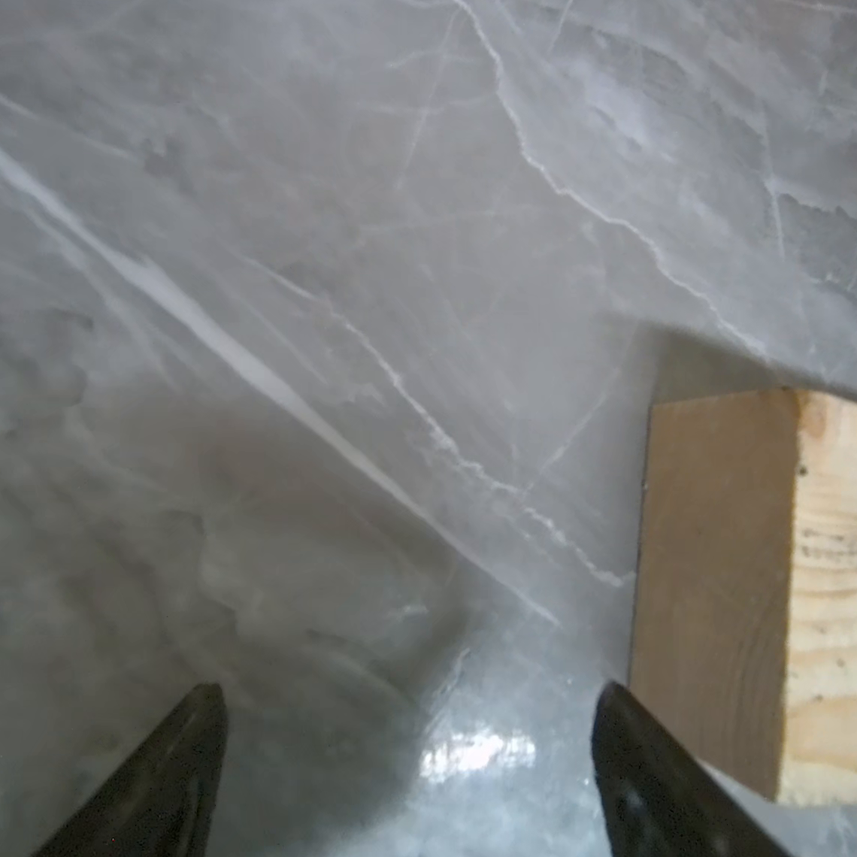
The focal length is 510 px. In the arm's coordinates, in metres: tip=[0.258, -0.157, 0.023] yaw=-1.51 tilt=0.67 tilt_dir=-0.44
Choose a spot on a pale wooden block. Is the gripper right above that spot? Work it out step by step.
Pale wooden block: pixel (841, 698)
Where the gripper would land: (378, 685)
Offset right in the picture ≈ 0.087 m
Offset up in the picture ≈ 0.000 m
Picture right, in the arm's axes = (cos(yaw), sin(yaw)) = (cos(-1.51), sin(-1.51)) = (0.061, -0.998)
Picture up, in the arm's axes = (-sin(yaw), cos(yaw)) = (0.998, 0.061)
Move = offset right × picture right + offset up × picture up = 0.087 × (0.061, -0.998) + 0.000 × (0.998, 0.061) = (0.005, -0.087) m
New position = tip + move = (0.258, -0.157) + (0.005, -0.087) = (0.263, -0.244) m
Distance to move = √(0.005² + (-0.087)²) = 0.087 m
Lined up (within 0.02 m)? 0.087 ≥ 0.02, so no
